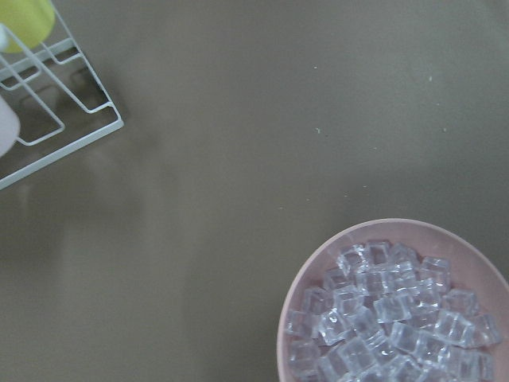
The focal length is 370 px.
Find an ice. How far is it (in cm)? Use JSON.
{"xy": [460, 300], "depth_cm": 32.5}
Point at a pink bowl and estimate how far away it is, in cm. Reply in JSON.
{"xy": [474, 274], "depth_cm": 31.5}
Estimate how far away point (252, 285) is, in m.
0.379
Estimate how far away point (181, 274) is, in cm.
37.7
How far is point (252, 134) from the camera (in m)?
0.429
